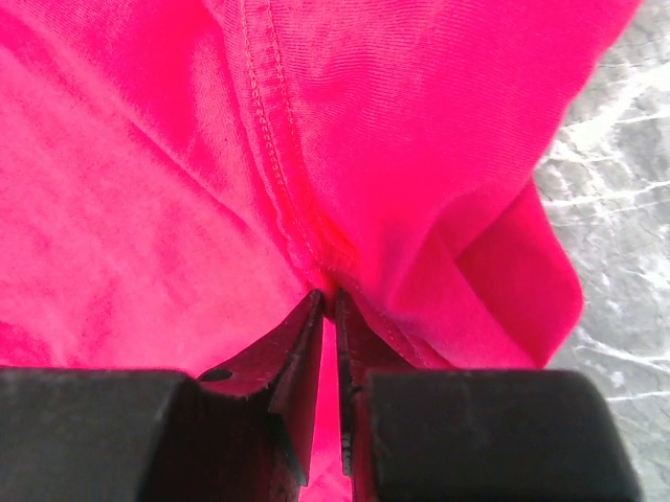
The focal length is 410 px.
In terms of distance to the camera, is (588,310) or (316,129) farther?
(588,310)

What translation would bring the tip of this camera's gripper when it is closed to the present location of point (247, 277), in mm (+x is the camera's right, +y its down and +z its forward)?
(-34, -7, 21)

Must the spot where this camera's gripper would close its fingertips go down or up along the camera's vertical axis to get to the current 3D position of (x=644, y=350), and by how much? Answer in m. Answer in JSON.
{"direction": "down", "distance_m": 0.023}

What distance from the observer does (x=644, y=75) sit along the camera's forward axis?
0.12 meters

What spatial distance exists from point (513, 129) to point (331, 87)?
0.05 metres

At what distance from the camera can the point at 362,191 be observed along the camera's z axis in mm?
115

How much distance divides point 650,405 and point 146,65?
0.23 meters

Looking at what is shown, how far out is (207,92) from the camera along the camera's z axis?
0.13m

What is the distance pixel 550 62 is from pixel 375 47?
0.139 feet

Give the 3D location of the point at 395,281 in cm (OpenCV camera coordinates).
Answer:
(1.5, 1.0, 12.3)

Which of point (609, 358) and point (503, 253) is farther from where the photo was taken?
point (609, 358)

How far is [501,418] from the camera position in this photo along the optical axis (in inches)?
1.24

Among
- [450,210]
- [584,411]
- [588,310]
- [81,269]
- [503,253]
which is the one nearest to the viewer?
[584,411]

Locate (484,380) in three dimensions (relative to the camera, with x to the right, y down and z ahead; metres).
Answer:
(0.012, 0.011, 0.034)

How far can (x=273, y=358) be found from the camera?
8.5 cm

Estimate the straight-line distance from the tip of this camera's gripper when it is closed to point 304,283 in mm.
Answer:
11

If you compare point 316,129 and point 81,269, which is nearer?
point 316,129

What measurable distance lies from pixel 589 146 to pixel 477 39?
0.06 meters

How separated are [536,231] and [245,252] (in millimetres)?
108

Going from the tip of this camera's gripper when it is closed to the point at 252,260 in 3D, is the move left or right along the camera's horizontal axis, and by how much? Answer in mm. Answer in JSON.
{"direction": "left", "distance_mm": 31}

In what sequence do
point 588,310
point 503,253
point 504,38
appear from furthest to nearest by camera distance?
point 588,310
point 503,253
point 504,38

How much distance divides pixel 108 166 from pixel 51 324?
98 mm

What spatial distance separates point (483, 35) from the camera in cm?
9.4

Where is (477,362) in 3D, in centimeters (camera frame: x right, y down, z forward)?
(4.4, 3.7, 13.4)

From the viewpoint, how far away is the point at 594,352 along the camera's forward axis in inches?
6.64

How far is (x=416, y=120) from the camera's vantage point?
10.1 cm

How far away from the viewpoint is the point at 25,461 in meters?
0.03
